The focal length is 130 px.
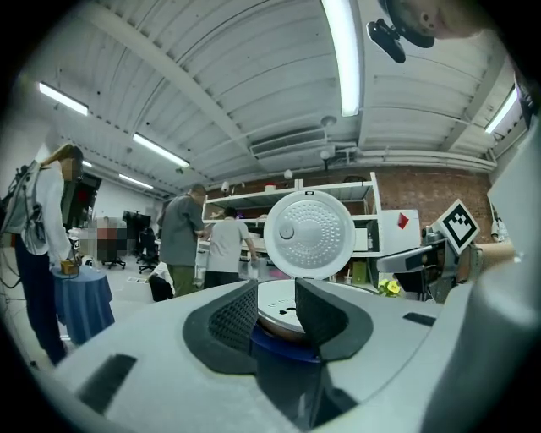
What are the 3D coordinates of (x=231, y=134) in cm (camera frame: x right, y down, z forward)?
(-68.1, -128.8, 172.9)

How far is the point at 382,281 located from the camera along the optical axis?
449mm

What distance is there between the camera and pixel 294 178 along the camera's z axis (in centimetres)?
245.9

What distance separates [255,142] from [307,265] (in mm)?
2398

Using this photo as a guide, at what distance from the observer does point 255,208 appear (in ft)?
8.622

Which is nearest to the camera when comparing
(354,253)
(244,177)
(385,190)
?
(354,253)

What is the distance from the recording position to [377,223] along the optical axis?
1.238 meters

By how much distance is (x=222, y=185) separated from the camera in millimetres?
2403

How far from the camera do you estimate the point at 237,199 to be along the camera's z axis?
2142 mm

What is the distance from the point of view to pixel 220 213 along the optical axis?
2.385m

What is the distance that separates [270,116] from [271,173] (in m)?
1.143

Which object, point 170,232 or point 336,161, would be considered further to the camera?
point 336,161

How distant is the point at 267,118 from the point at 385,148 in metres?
2.219

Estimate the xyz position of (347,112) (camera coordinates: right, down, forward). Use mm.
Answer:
(785, -1137, 1057)

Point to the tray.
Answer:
(276, 307)

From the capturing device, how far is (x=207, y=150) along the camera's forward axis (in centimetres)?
213.5

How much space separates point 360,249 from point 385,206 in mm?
1090

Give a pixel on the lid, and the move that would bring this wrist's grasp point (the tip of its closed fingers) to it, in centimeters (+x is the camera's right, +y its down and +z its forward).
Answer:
(308, 235), offset (8.8, 0.1, 25.3)

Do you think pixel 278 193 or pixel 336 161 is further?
pixel 336 161
